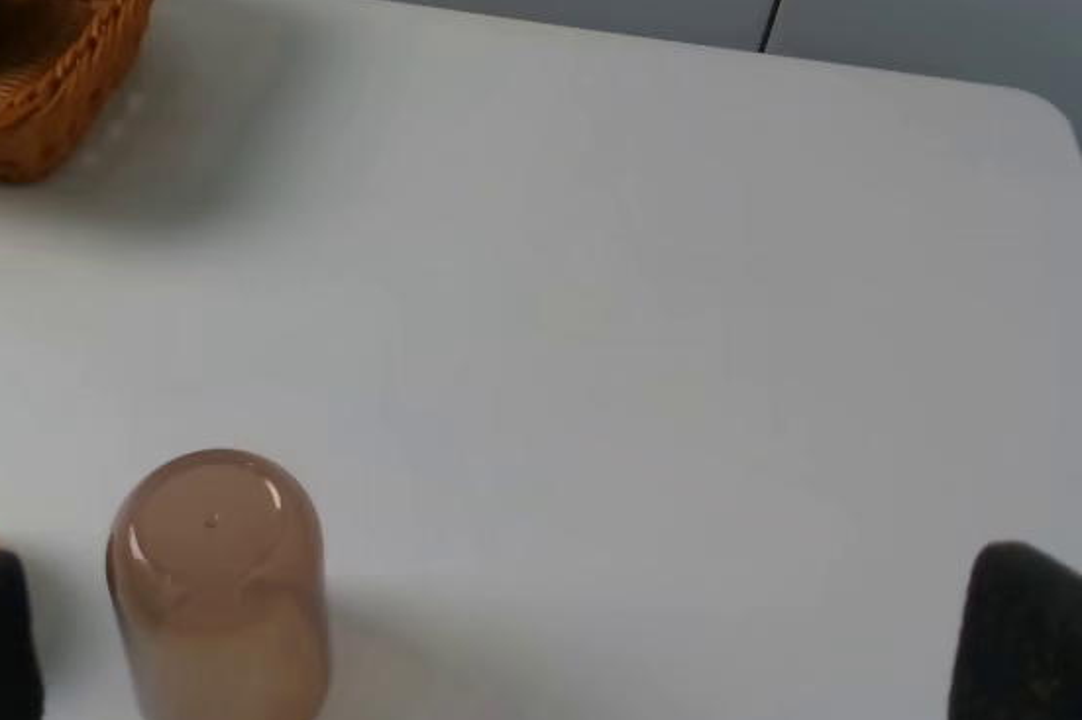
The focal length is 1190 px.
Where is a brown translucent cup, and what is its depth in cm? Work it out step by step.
Location: (215, 542)
Edges: (115, 607), (322, 593)
Size in pixels = sqrt((322 - 115)^2 + (607 - 593)^2) = 207 px
True size ≈ 5.9 cm
Depth = focal length * true size / size in pixels = 1190 * 5.9 / 207 = 33.9 cm
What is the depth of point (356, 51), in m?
0.67
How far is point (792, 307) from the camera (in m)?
0.56
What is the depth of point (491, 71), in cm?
66.4
